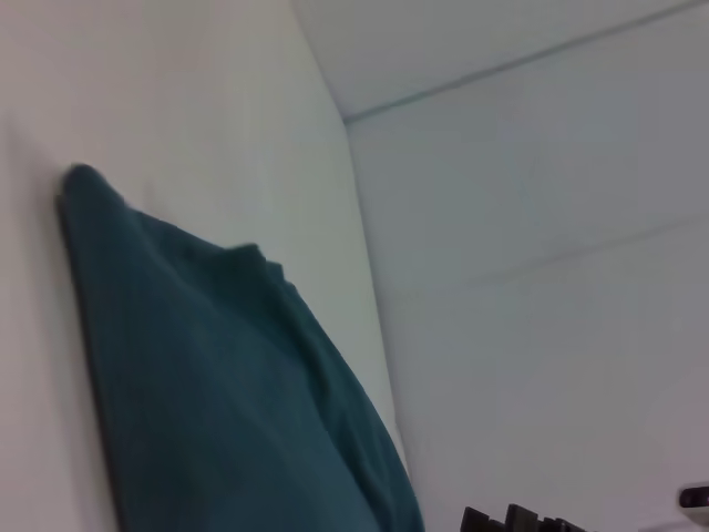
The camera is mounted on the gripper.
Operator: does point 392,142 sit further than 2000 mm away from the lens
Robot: nope
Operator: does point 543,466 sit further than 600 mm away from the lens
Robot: yep
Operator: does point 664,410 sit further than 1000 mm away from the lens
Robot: nope
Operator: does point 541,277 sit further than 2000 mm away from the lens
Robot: nope
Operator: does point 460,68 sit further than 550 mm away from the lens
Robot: yep
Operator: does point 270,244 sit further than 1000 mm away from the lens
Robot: nope
